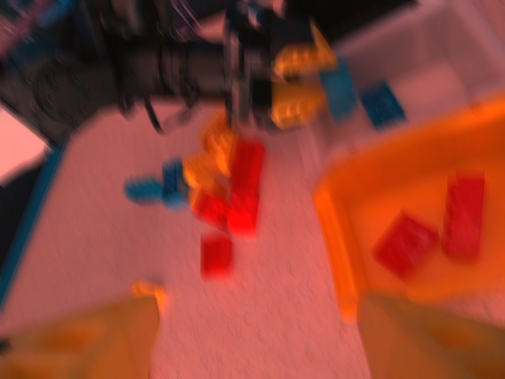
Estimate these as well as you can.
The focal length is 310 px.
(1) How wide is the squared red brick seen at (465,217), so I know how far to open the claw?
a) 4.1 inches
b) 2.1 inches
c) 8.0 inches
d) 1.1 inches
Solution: d)
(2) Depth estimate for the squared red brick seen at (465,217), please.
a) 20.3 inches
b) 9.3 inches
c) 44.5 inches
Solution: b)
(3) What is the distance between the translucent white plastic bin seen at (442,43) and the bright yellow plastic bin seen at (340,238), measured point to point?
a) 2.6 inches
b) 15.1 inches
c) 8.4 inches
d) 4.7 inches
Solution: c)
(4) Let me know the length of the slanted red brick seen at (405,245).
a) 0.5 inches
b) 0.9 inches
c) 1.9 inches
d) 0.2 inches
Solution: c)
